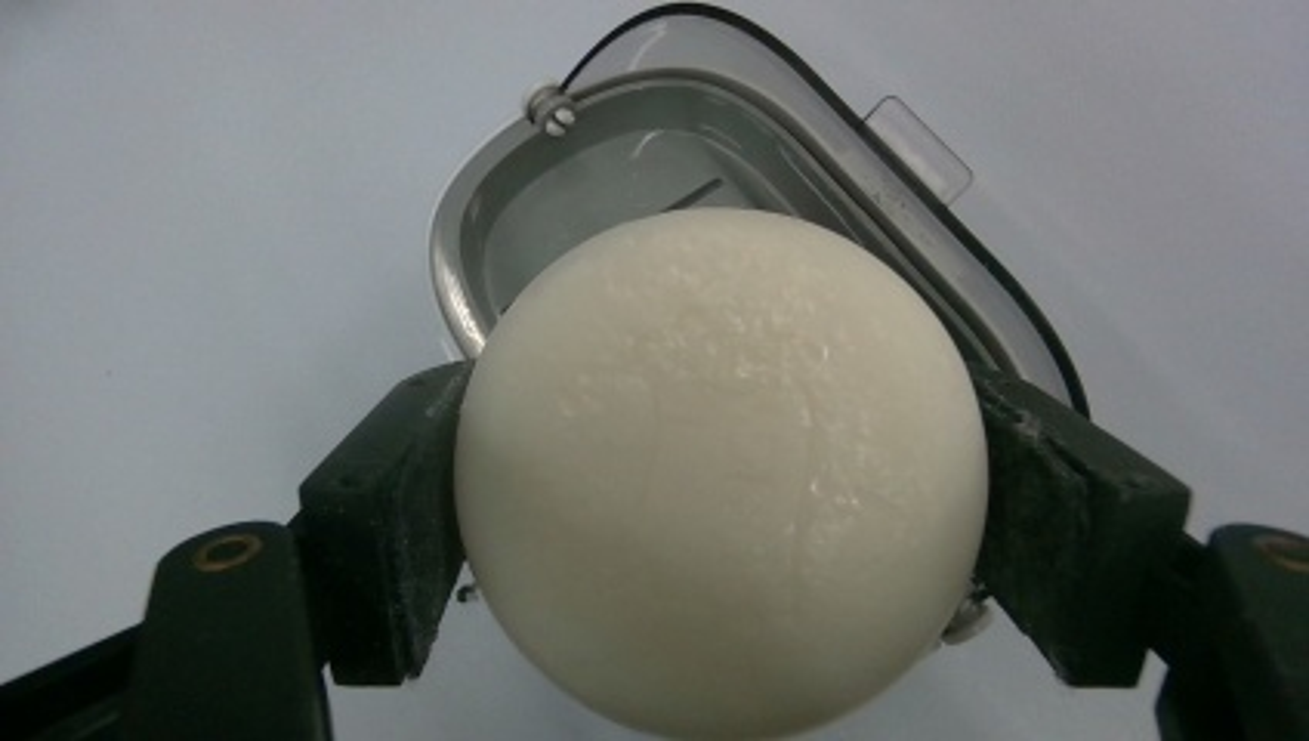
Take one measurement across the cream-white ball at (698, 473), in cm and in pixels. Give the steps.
Actual size ~ 6.4 cm
Endpoints: (458, 473), (986, 473)
Size in the image = 986 - 458 = 528 px
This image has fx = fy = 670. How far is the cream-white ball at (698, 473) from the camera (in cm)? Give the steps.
Distance from the camera = focal length * actual size / size in the image = 670 * 6.4 / 528 = 8.1 cm
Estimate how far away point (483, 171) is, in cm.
15.4
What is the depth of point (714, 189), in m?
0.159
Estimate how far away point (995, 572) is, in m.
0.086
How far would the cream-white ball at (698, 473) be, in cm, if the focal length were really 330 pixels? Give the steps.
Distance from the camera = focal length * actual size / size in the image = 330 * 6.4 / 528 = 4.0 cm
